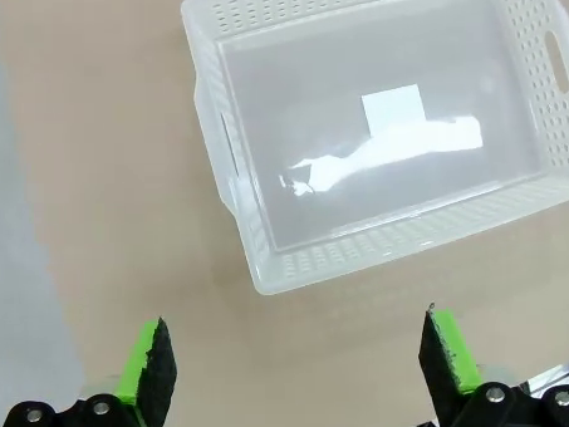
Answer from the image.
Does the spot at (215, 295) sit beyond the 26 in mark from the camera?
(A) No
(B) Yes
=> (A) No
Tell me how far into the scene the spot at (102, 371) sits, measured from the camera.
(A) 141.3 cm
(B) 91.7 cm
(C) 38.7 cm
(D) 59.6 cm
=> (C) 38.7 cm
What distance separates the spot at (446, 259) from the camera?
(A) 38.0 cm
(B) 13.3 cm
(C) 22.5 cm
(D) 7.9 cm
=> (A) 38.0 cm
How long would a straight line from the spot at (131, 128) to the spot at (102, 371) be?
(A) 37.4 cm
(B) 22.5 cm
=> (B) 22.5 cm
